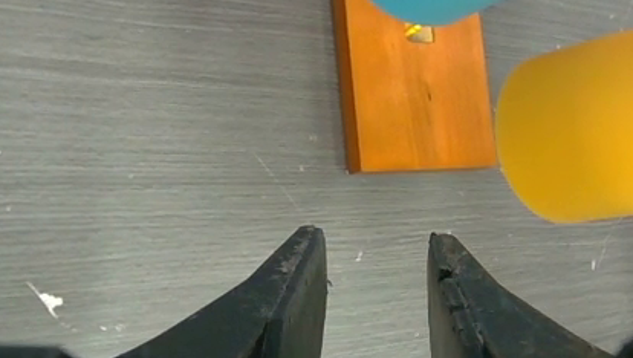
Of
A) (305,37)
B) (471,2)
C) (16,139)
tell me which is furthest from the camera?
(305,37)

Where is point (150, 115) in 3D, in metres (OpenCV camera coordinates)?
(-0.096, -0.038, 0.400)

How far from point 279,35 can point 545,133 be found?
0.225 metres

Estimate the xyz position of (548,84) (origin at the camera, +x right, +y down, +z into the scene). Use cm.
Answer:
(9.8, -4.0, 27.0)

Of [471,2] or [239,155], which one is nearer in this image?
[471,2]

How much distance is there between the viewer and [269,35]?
1.443ft

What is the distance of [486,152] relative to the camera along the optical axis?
48.6 cm

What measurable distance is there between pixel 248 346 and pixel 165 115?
0.335m

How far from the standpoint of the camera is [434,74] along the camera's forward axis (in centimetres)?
47.3

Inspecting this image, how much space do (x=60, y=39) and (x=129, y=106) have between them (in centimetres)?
5.1

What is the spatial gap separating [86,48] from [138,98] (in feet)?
0.129

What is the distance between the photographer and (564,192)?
27.2 centimetres

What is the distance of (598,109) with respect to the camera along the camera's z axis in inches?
9.76

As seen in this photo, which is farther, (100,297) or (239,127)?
(239,127)

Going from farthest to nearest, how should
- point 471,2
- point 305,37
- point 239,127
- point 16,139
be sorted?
point 305,37, point 239,127, point 16,139, point 471,2

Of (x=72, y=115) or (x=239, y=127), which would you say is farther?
(x=239, y=127)

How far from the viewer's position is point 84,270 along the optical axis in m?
0.374

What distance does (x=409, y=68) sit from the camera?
46.3cm

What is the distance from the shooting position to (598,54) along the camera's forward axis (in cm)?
25.5

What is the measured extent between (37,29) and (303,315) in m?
0.323

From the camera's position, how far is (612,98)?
0.244 metres

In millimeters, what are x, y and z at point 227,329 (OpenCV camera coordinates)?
(-12, 20, 91)

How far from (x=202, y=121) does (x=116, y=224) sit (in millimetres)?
79
